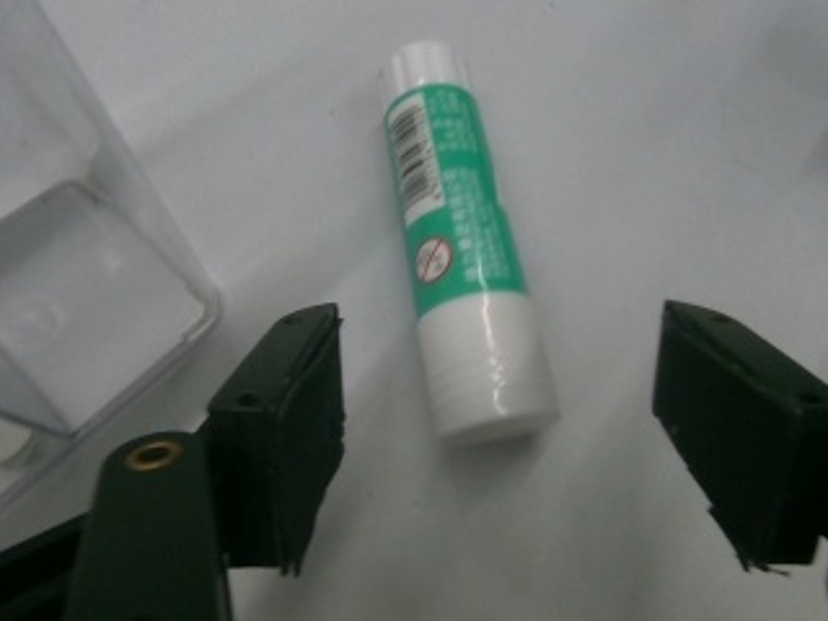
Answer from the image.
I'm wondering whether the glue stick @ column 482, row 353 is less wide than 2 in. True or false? True
